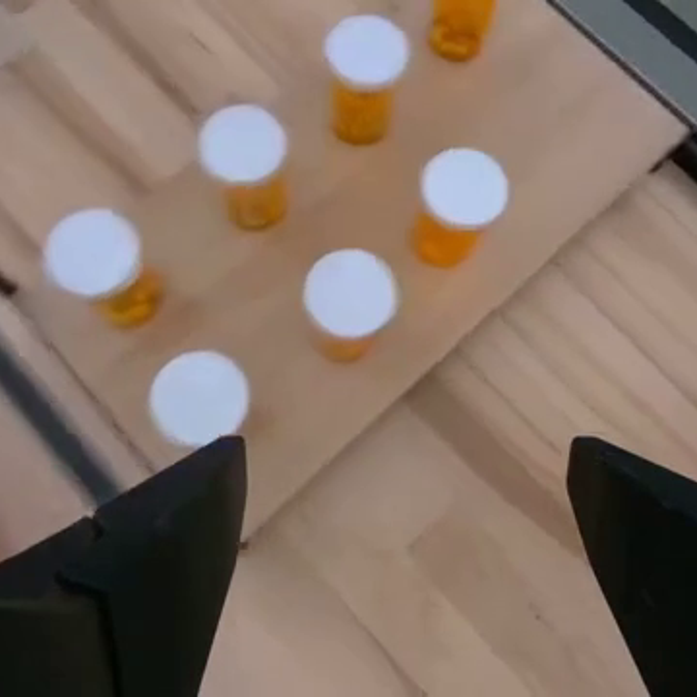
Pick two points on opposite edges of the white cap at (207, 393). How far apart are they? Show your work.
Actual size ~ 4.6 cm
Endpoints: (151, 416), (245, 379)
Apparent size = sqrt((245 - 151)**2 + (416 - 379)**2) = 101 px
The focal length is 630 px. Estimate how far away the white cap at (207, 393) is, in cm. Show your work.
Depth = focal length * actual size / apparent size = 630 * 4.6 / 101 = 28.7 cm
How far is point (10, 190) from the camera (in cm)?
43.4
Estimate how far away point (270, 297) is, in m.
0.378
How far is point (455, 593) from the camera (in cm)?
38.3
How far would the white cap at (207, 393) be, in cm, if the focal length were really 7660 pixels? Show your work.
Depth = focal length * actual size / apparent size = 7660 * 4.6 / 101 = 348.9 cm
